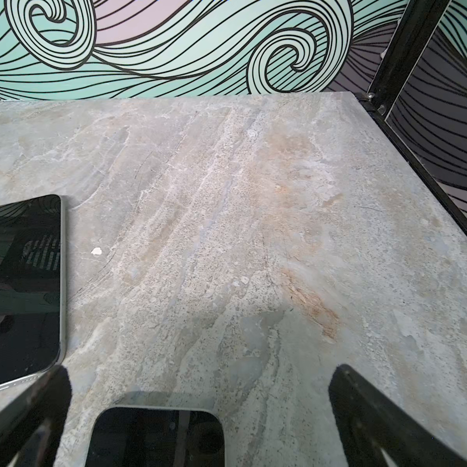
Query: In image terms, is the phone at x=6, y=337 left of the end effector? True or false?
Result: True
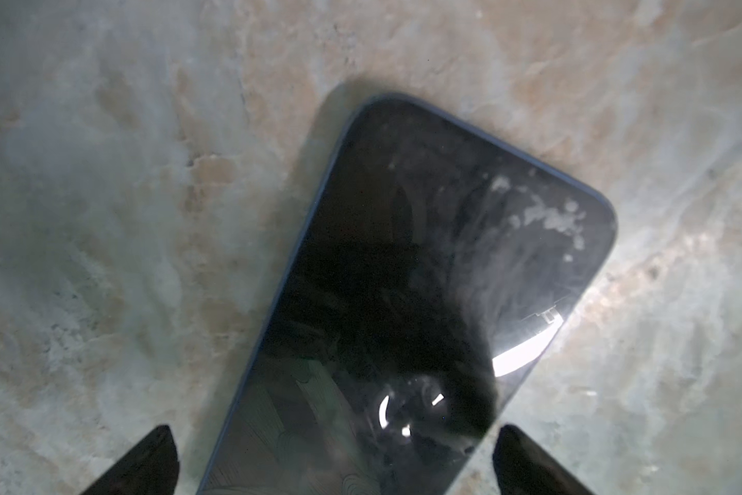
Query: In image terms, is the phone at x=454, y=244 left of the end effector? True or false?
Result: False
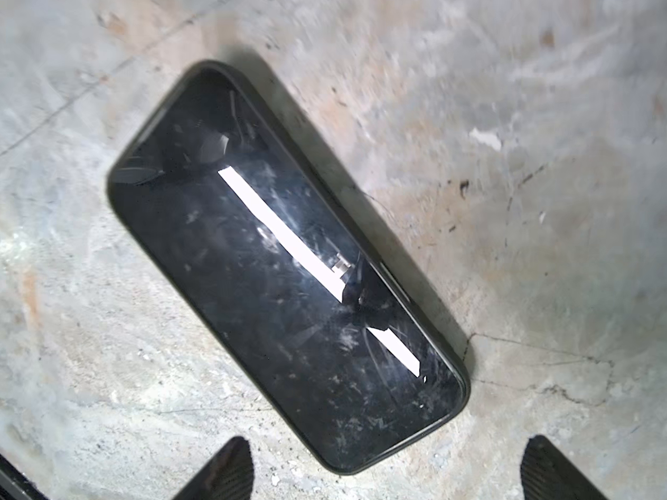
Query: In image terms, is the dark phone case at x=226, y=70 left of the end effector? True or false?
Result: True
